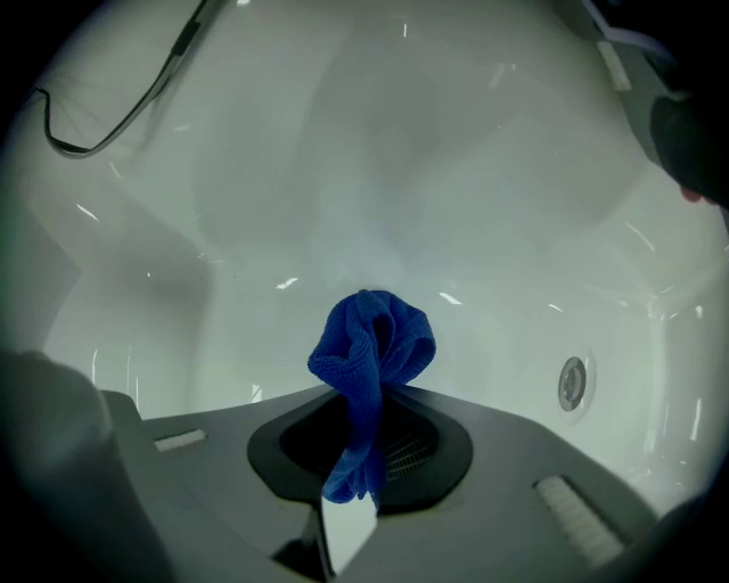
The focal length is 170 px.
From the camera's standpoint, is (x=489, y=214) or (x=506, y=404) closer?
(x=506, y=404)

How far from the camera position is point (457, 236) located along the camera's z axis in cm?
15.8

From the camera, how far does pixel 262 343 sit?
13.2 centimetres

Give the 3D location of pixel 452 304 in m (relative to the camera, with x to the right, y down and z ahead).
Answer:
(0.077, 0.010, 0.139)

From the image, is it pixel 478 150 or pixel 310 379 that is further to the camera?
pixel 478 150

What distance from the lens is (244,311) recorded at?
13.9 centimetres

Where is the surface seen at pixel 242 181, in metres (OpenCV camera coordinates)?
(-0.134, -0.123, 0.144)

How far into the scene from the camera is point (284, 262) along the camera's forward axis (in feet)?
0.484

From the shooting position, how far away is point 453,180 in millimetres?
167

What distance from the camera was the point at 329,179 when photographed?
151 mm

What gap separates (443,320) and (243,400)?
0.189 m

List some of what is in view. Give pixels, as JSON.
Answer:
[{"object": "round chrome fitting", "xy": [572, 383]}, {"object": "bunched blue cloth", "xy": [373, 336]}]

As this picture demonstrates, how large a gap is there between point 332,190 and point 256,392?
0.649 ft

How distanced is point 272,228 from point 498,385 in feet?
0.843

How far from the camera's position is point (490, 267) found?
154mm

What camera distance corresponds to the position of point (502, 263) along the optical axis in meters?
0.157

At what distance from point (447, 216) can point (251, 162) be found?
222 mm
